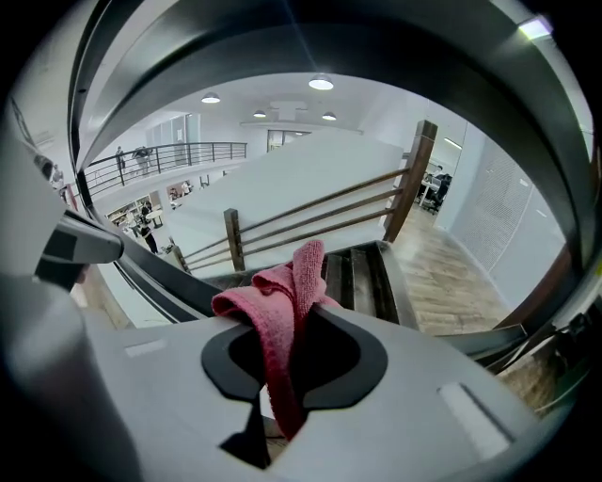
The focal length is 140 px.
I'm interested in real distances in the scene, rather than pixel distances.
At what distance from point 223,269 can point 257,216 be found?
55.89 inches

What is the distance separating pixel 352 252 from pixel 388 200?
60.5 cm

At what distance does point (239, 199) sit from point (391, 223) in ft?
5.476

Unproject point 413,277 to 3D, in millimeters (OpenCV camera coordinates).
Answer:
(880, 323, 909)

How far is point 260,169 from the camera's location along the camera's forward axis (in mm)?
1361

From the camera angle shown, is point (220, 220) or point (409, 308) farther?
point (220, 220)

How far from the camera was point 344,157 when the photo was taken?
110.9 centimetres

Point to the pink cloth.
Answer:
(283, 312)

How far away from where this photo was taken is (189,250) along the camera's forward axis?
8.152 ft

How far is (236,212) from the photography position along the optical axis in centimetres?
168.6

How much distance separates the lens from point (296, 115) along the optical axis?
449.5 cm

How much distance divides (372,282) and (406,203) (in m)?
0.744

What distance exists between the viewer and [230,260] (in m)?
2.157

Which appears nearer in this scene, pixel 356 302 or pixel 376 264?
pixel 356 302

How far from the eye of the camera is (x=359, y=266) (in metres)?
1.180

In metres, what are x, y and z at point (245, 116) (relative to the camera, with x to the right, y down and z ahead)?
(-2.392, -5.172, 4.815)

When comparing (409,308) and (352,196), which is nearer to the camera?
(409,308)

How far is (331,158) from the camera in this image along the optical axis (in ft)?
3.750
